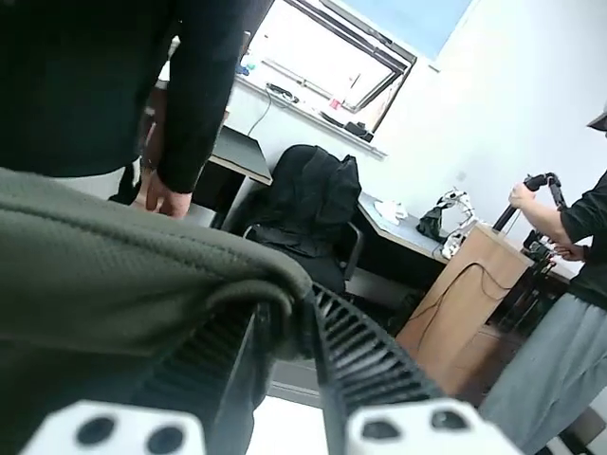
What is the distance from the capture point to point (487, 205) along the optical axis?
105.16 inches

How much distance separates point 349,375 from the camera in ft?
0.299

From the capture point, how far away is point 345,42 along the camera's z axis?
7.614 feet

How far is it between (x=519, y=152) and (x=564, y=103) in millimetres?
359

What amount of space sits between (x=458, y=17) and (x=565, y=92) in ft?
2.599

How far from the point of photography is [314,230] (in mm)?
2229

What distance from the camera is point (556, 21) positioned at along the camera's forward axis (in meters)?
2.339

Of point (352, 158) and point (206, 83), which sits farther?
point (352, 158)

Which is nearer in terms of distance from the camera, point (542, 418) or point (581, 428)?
point (542, 418)

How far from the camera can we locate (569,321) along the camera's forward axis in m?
1.408

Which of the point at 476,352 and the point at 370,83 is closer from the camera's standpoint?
the point at 476,352

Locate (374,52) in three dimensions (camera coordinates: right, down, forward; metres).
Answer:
(0.408, -0.911, 2.325)

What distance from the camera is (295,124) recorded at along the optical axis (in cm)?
239.8

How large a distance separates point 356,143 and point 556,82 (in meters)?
1.187

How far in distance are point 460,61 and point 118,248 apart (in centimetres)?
259.3

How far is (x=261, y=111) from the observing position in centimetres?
236.2

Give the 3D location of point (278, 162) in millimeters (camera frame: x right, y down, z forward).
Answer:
(-104, -310, 2248)
